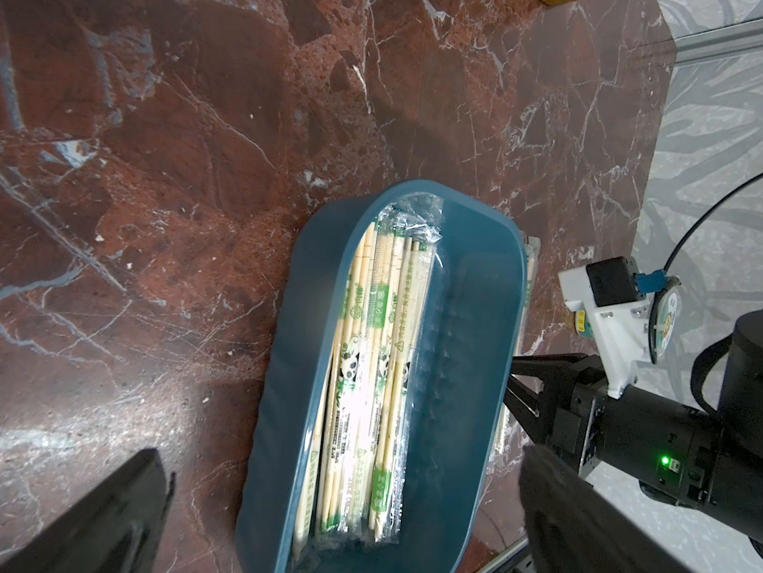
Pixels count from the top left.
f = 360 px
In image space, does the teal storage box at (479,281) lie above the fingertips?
yes
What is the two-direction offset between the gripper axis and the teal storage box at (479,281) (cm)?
right: 10.2 centimetres, down: 4.2 centimetres
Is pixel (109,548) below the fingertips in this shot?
yes
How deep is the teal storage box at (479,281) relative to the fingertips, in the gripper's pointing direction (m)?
0.166 metres
